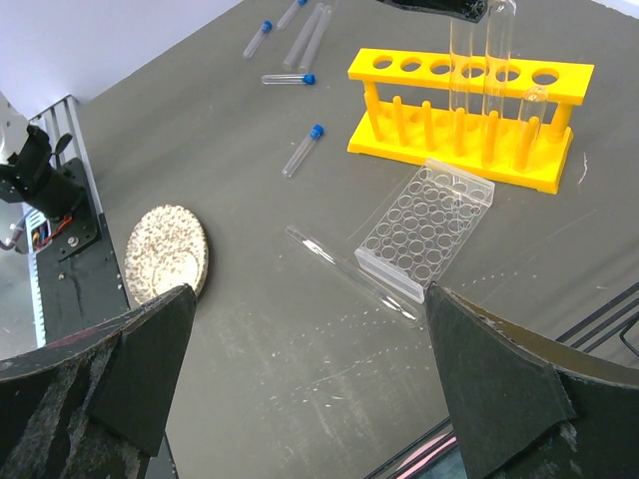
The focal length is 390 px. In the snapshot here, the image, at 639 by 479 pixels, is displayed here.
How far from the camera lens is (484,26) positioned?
526mm

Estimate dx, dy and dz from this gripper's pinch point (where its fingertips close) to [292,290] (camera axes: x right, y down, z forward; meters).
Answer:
(-0.026, 0.032, 0.278)

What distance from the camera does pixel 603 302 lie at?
33.4 cm

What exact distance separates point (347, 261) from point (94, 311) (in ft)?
1.076

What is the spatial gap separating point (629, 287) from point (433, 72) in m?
0.274

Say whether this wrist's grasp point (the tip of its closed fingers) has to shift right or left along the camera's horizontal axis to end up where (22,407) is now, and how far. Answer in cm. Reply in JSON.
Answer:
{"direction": "left", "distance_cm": 4.5}

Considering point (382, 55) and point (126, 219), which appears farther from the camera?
point (126, 219)

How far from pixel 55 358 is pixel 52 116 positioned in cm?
86.3

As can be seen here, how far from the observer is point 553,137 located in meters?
0.395

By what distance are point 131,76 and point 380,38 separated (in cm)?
47.9

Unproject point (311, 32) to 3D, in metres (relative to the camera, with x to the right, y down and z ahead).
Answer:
(-0.014, -0.345, 0.636)

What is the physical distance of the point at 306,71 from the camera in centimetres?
59.3

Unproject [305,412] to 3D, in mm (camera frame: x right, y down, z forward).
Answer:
(-13, 158, 364)

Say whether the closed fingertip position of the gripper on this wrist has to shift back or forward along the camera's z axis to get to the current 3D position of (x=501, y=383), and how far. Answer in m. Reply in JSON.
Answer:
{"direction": "back", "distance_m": 0.059}

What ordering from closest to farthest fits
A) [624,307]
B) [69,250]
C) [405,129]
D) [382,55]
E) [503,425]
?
[503,425] → [624,307] → [382,55] → [405,129] → [69,250]

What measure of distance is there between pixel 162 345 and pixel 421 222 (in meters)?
0.310

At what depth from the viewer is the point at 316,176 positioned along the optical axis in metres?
0.492

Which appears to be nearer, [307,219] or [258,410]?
[258,410]

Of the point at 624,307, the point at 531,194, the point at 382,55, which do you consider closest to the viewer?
the point at 624,307

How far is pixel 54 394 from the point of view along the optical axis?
70 millimetres

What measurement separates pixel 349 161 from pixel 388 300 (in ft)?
0.622

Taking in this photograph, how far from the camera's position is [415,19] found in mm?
579

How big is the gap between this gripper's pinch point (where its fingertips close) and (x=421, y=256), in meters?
0.243

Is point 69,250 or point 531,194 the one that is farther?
point 69,250

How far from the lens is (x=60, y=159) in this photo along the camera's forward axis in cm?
64.7

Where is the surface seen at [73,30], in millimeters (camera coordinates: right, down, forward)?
(-445, -384, 699)

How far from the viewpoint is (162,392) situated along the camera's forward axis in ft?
0.390
